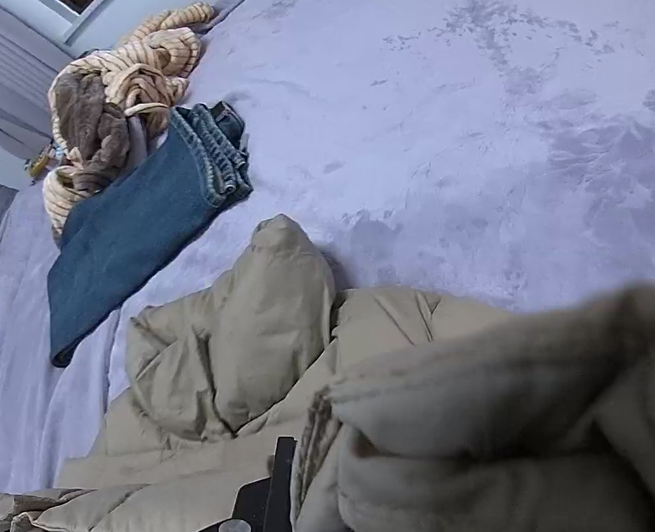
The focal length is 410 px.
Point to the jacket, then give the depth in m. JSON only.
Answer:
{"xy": [548, 465], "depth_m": 0.054}

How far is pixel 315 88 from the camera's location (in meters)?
0.503

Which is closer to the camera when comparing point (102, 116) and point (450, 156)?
point (450, 156)

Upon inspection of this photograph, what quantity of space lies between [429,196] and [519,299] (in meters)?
0.106

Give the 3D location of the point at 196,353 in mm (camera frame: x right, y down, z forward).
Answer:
(-100, 65, 294)

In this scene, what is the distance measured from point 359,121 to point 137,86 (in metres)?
0.506

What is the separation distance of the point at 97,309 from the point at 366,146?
419 millimetres

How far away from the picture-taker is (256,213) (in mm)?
428

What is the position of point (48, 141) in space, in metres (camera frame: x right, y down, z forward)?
(-1.444, -0.749, 1.736)

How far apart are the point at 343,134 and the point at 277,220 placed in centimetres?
19.9

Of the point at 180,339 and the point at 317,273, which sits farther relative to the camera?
the point at 180,339

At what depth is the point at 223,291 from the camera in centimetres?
31.4

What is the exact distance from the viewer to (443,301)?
248 millimetres

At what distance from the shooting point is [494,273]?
0.825 feet

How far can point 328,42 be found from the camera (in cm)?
55.7

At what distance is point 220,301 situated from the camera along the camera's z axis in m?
0.307

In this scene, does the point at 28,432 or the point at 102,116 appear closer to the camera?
the point at 28,432

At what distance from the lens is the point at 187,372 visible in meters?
0.297
